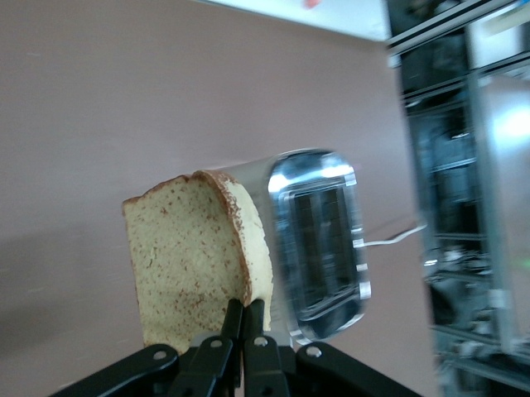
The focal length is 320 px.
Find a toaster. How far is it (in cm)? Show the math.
Pixel: (301, 190)
Edge pixels: (283, 153), (337, 333)
Size in pixels = √((337 - 283)² + (333 - 153)²) = 188 px
Actual size ≈ 24.7 cm
Distance = focal length · actual size / size in pixels = 320 · 24.7 / 188 = 42.0 cm
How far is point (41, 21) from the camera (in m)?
0.40
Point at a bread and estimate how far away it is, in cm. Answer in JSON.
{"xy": [199, 251], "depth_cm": 17.5}
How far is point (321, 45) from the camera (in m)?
0.71
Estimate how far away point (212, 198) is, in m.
0.17
